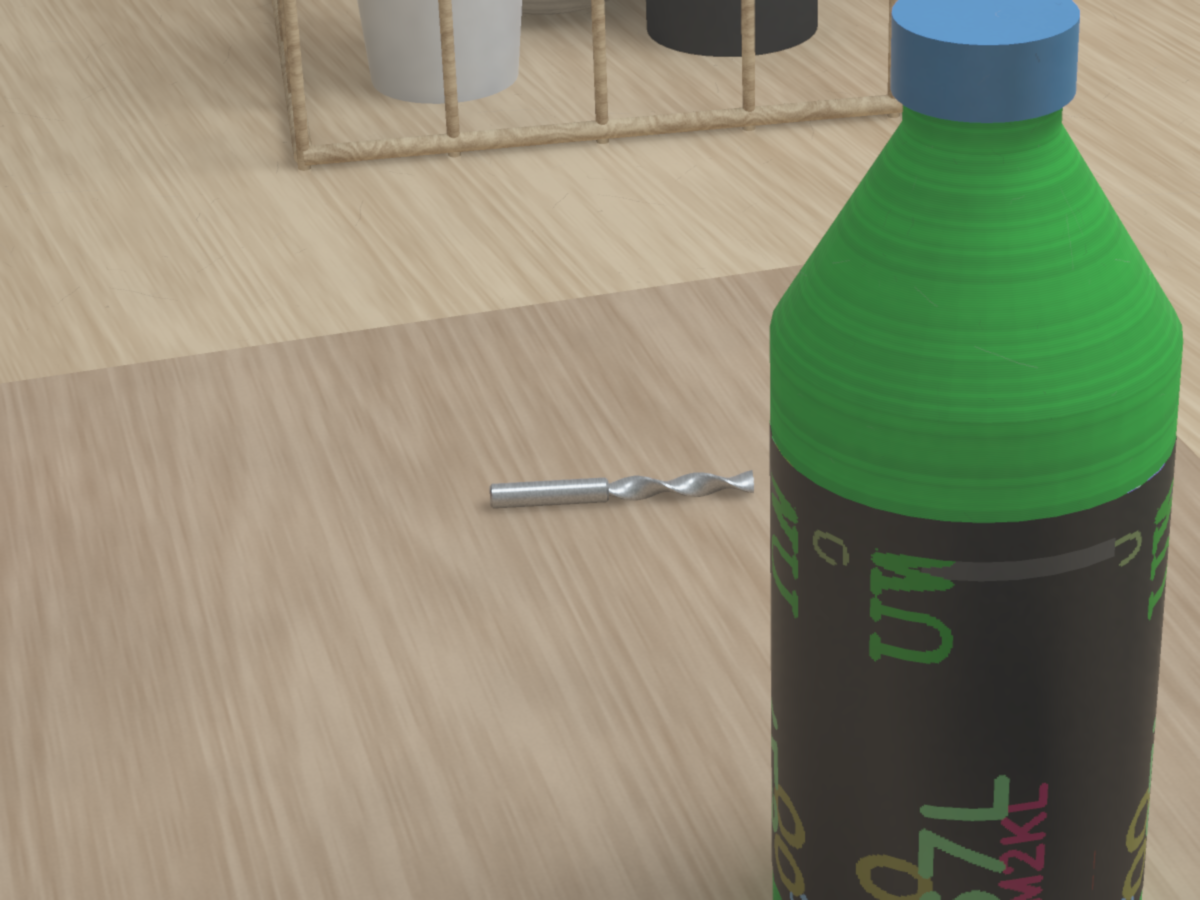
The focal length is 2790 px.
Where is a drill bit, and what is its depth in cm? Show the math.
Location: (614, 489)
Endpoints: (490, 496), (753, 481)
Span in the image = sqrt((753 - 490)**2 + (496 - 481)**2) = 263 px
Real span ~ 6.4 cm
Depth = focal length * real span / span in the image = 2790 * 6.4 / 263 = 67.9 cm
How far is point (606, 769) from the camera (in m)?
0.585
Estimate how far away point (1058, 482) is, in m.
0.450
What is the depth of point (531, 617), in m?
0.639
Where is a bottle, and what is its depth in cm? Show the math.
Location: (970, 496)
Endpoints: (770, 450), (1175, 450)
Span in the image = 1175 - 770 = 405 px
Real span ~ 6.8 cm
Depth = focal length * real span / span in the image = 2790 * 6.8 / 405 = 46.8 cm
